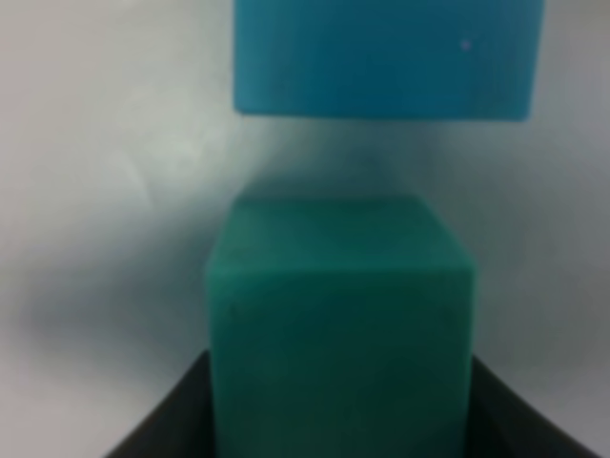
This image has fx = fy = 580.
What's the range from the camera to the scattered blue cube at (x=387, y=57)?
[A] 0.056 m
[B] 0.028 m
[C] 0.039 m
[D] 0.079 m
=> D
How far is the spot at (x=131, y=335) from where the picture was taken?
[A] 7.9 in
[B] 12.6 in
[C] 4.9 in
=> C
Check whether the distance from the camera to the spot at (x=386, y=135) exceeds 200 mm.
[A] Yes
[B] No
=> B
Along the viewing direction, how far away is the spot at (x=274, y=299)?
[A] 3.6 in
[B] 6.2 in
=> A
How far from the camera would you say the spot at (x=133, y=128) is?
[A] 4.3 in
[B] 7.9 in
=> A
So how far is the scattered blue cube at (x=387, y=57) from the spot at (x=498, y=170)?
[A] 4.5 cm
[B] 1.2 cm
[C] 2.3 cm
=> A
